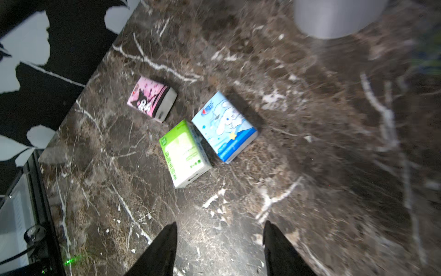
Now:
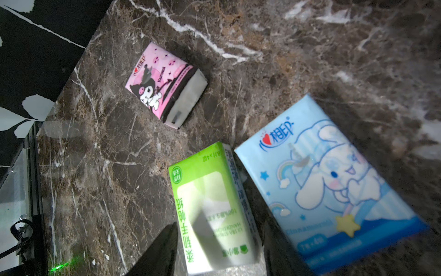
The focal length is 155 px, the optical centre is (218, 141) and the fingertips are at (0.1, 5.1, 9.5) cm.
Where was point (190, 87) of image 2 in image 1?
[167, 97]
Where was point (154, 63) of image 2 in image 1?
[145, 87]
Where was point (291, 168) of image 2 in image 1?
[213, 121]
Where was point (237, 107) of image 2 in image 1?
[193, 104]
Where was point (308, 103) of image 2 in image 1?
[218, 94]
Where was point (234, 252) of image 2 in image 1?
[195, 164]
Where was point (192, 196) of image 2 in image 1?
[173, 147]
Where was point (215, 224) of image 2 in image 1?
[185, 156]
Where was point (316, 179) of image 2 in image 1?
[222, 122]
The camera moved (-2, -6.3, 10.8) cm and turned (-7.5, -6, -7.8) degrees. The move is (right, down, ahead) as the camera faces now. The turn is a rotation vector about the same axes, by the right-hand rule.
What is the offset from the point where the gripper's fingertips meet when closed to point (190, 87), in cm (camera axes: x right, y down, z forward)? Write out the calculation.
Same point in image 1: (167, 97)
Lens distortion: small, but non-square pixels can throw off triangulation
Depth ≈ 13.6 cm
Right of the camera ≈ -2.4 cm
Down from the camera ≈ -4.4 cm
From the fingertips = (right, down, depth) - fingertips = (-2.4, -4.4, 13.6) - (0.1, 5.1, 9.5) = (-2.5, -9.5, 4.1) cm
Between the fingers? no
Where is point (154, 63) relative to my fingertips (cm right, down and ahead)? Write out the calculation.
Same point in image 1: (145, 87)
Lens distortion: small, but non-square pixels can throw off triangulation
Depth ≈ 14.7 cm
Right of the camera ≈ -6.1 cm
Down from the camera ≈ -6.9 cm
From the fingertips = (right, down, depth) - fingertips = (-6.1, -6.9, 14.7) - (0.1, 5.1, 9.5) = (-6.2, -12.0, 5.2) cm
Between the fingers? no
